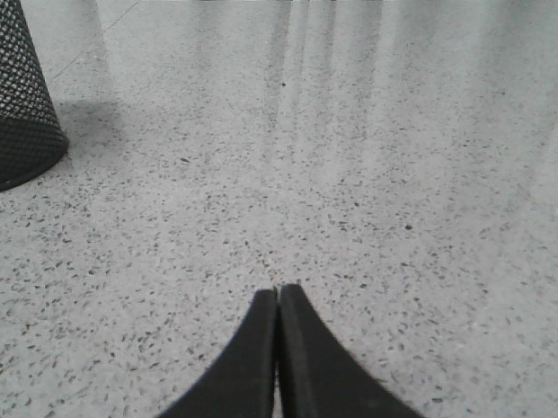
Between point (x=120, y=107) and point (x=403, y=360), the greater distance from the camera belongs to point (x=120, y=107).
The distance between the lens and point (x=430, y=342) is 158mm.
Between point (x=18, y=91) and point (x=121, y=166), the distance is 61mm.
